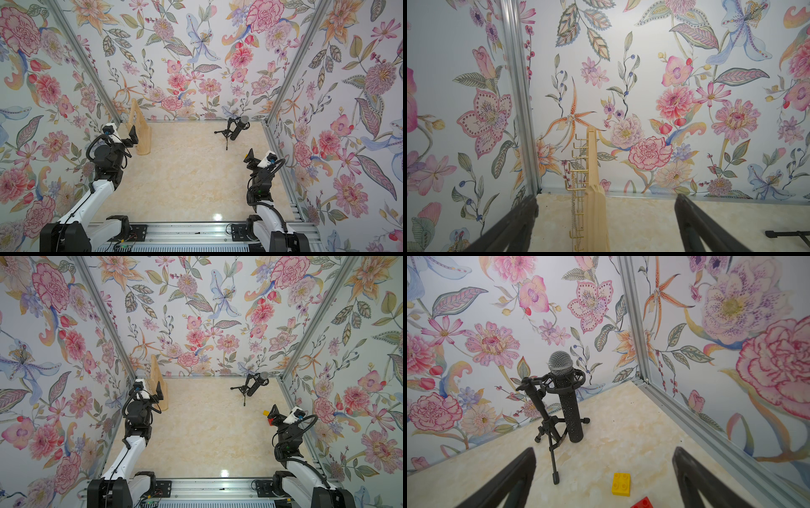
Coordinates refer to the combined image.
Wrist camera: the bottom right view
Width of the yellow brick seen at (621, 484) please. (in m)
0.032m wide.
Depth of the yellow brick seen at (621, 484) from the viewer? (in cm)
About 25.9cm from the camera.
